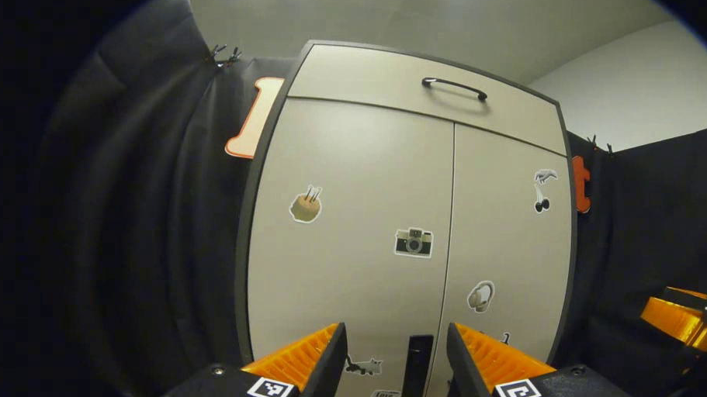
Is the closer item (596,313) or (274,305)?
(274,305)

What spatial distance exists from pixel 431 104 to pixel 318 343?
0.339m

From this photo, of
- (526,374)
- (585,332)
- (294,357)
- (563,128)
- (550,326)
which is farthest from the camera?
(585,332)

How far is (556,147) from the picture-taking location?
310mm

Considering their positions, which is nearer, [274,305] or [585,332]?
[274,305]

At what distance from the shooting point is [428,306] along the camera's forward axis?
248mm

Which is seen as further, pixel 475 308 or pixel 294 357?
pixel 475 308

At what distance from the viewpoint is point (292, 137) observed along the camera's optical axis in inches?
11.51

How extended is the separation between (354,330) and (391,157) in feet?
0.766

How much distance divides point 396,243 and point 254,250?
0.159 metres

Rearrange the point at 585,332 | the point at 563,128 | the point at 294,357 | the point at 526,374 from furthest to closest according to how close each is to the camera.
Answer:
the point at 585,332
the point at 563,128
the point at 294,357
the point at 526,374

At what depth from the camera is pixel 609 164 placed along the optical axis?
63.3 centimetres

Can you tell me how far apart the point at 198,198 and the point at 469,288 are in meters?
0.724

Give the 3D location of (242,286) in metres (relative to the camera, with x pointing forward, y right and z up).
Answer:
(0.245, -0.130, -0.108)

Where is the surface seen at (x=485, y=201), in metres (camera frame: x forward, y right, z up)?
(0.281, 0.166, -0.003)

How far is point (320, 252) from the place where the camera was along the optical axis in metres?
0.260

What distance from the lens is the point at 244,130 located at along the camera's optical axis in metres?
0.667

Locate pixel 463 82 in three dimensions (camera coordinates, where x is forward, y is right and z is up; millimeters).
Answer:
(333, 167, 219)

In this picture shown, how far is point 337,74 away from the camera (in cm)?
32.5

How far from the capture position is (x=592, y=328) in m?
0.427

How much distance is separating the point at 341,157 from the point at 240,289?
21.0 cm

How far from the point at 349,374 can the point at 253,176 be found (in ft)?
0.955

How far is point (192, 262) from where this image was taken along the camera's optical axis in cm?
59.9
